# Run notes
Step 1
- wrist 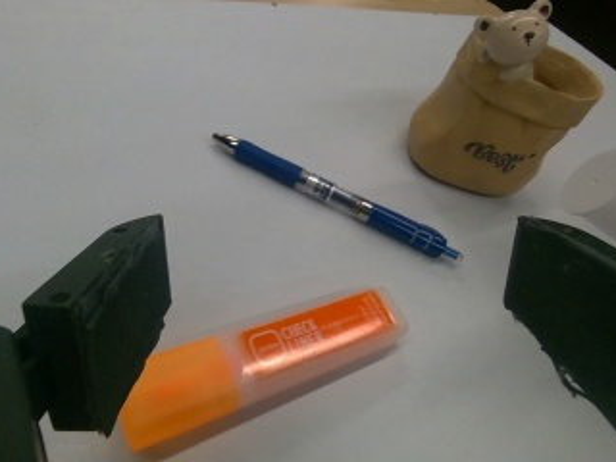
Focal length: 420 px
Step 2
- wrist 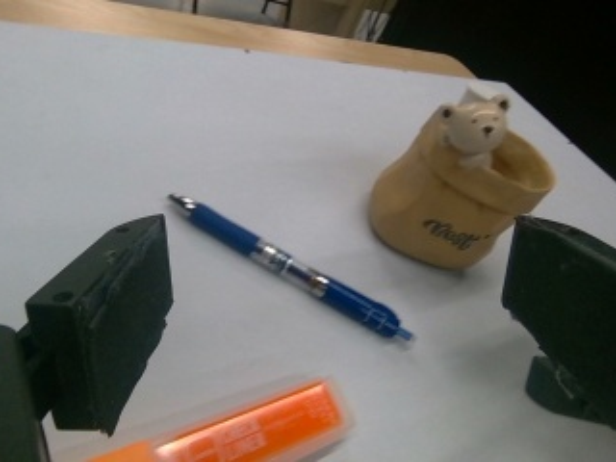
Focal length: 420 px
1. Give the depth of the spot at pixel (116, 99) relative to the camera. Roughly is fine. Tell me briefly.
27 centimetres or so.
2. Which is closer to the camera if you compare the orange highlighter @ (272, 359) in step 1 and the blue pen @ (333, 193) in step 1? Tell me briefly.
Closer: the orange highlighter
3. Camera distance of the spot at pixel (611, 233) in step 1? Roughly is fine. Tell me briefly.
Somewhere near 15 centimetres.
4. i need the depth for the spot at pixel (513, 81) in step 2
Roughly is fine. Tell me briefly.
About 119 centimetres from the camera.
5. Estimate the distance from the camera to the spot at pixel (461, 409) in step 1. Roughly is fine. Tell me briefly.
17 centimetres, roughly.
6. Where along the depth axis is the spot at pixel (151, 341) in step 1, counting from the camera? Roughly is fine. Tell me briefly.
It's roughly 8 centimetres from the lens.
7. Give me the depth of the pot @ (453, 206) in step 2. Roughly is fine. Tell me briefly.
Depth: 23 centimetres.
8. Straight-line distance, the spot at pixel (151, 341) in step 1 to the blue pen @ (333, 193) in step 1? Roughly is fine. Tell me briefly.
15 centimetres or so.
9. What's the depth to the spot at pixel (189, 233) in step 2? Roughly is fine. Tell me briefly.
22 centimetres or so.
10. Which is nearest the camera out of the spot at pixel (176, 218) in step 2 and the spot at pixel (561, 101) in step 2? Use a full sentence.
The spot at pixel (176, 218) in step 2 is closer to the camera.
